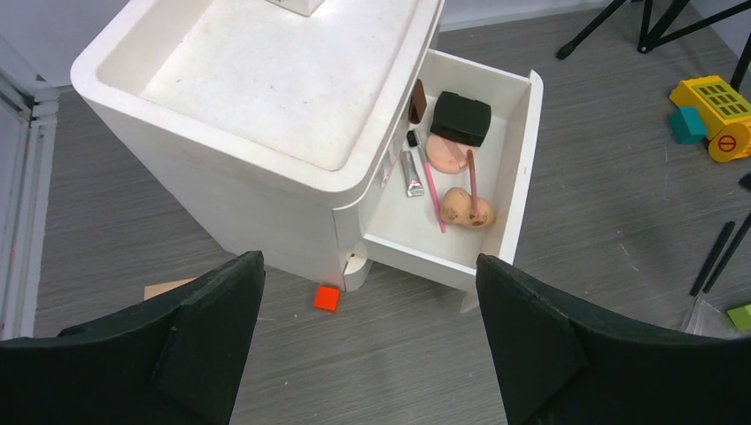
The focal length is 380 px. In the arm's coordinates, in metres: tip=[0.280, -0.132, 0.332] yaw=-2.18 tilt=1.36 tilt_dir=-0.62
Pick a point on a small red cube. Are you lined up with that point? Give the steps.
Small red cube: at (327, 296)
Spot straight below the gripper: (360, 362)
Error right in the picture ≈ -0.039 m
Error up in the picture ≈ 0.067 m
Picture right, in the arm's axes = (cos(yaw), sin(yaw)) = (cos(-2.18), sin(-2.18)) = (-0.572, -0.820)
Picture up, in the arm's axes = (-sin(yaw), cos(yaw)) = (0.820, -0.572)
Move = error right × picture right + error up × picture up = -0.039 × (-0.572, -0.820) + 0.067 × (0.820, -0.572) = (0.077, -0.006) m
Target = tip + move = (0.280, -0.132) + (0.077, -0.006) = (0.357, -0.138) m
Length of the move = √(0.077² + (-0.006)²) = 0.077 m
Lined up (within 0.02 m)? 0.077 ≥ 0.02, so no
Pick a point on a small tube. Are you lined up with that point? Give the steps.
Small tube: at (415, 190)
Spot straight below the gripper: (360, 362)
Error right in the picture ≈ 0.056 m
Error up in the picture ≈ 0.166 m
Picture right, in the arm's axes = (cos(yaw), sin(yaw)) = (cos(-2.18), sin(-2.18)) = (-0.572, -0.820)
Picture up, in the arm's axes = (-sin(yaw), cos(yaw)) = (0.820, -0.572)
Move = error right × picture right + error up × picture up = 0.056 × (-0.572, -0.820) + 0.166 × (0.820, -0.572) = (0.104, -0.141) m
Target = tip + move = (0.280, -0.132) + (0.104, -0.141) = (0.384, -0.273) m
Length of the move = √(0.104² + (-0.141)²) = 0.175 m
Lined up (within 0.02 m)? 0.175 ≥ 0.02, so no
